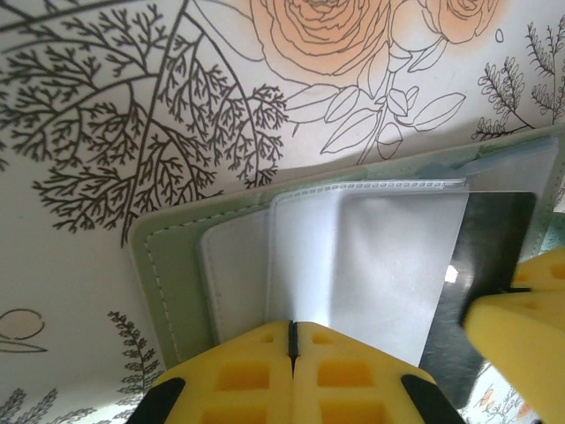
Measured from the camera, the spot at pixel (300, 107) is 7.5 cm away.
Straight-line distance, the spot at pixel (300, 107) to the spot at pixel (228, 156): 1.9 cm.
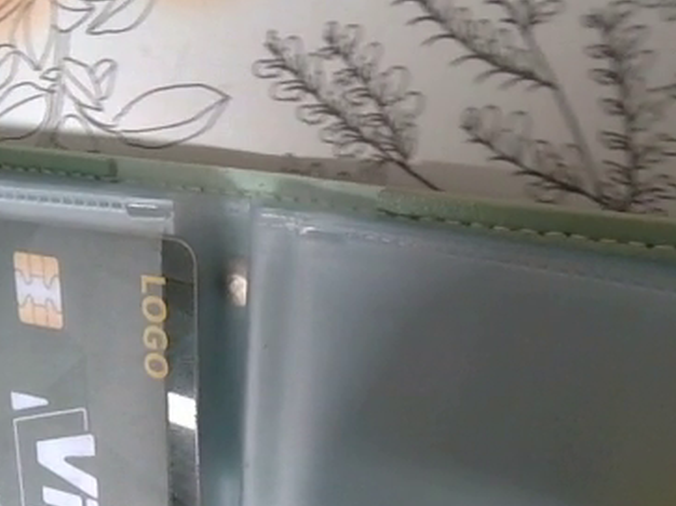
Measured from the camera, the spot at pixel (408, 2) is 9.2 cm away.
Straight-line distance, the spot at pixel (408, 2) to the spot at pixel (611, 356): 4.9 cm.
